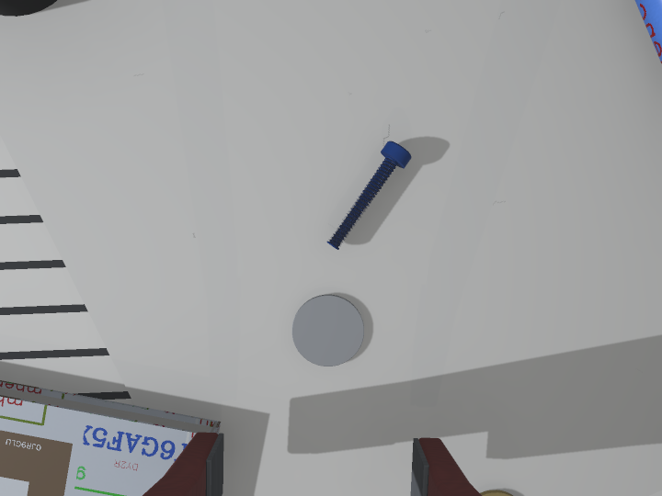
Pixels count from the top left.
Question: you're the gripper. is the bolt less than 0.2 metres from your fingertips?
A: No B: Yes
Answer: B: Yes

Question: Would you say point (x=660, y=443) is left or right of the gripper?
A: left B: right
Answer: B: right

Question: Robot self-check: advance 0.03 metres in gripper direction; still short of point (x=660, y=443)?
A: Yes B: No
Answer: B: No

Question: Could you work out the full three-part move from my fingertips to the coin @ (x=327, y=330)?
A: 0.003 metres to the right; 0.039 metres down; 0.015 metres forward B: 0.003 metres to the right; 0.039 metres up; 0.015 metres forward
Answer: B: 0.003 metres to the right; 0.039 metres up; 0.015 metres forward

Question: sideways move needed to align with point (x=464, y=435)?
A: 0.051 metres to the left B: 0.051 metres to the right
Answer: B: 0.051 metres to the right

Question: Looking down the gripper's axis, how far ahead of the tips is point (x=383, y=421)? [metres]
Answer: 0.017 metres

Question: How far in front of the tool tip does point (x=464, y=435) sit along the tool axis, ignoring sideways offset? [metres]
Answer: 0.016 metres

